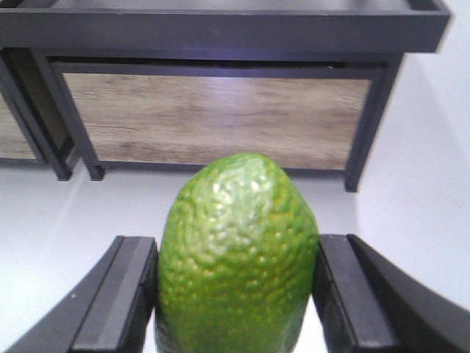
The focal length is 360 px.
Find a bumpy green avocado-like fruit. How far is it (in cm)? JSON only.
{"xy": [239, 248], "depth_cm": 9.8}
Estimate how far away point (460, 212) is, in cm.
136.9
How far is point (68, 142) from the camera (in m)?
1.49
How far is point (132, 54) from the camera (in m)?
1.02
